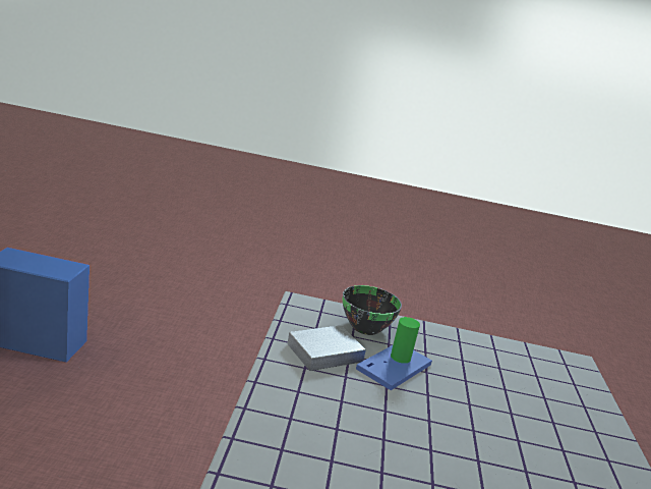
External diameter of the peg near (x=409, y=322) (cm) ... 3
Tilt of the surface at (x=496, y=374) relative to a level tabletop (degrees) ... 0
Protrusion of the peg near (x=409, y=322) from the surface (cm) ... 6
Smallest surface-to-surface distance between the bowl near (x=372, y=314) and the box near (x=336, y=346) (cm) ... 2
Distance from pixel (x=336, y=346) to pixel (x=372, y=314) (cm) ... 9
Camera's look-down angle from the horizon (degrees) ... 22
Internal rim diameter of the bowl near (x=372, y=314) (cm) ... 9
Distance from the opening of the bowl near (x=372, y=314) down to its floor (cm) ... 5
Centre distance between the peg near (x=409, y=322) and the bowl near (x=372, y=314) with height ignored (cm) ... 10
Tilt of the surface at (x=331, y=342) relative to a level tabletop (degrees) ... 0
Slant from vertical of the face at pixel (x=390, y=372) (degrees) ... 90
